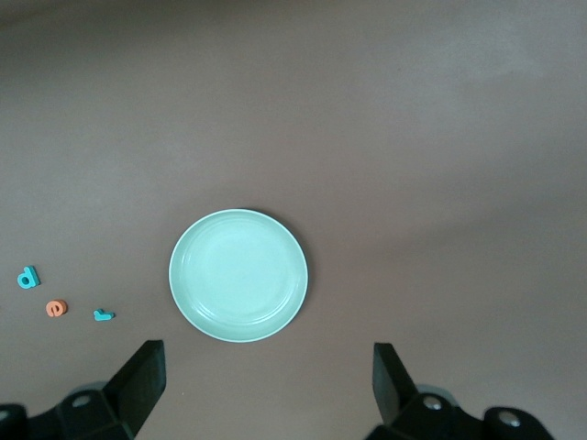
Query: In the direction the gripper is pointing, how far off is the green plate near column 238, row 276?
Result: The green plate near column 238, row 276 lies ahead of the gripper tips, along the gripper axis, by 36.1 centimetres.
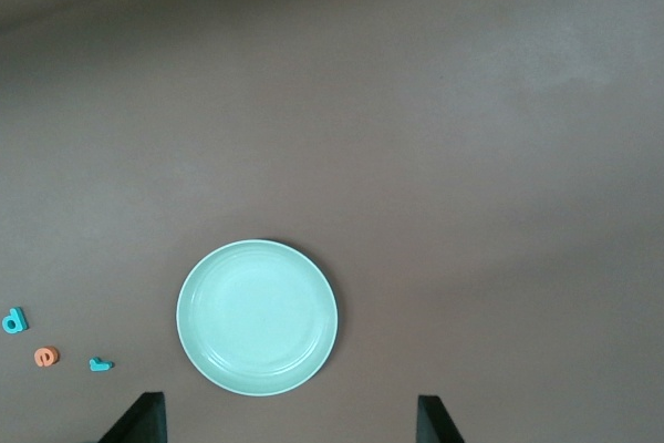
Query: In the direction the gripper is pointing, how far off is the green plate near column 257, row 317?
Result: The green plate near column 257, row 317 lies ahead of the gripper tips, along the gripper axis, by 37.9 centimetres.
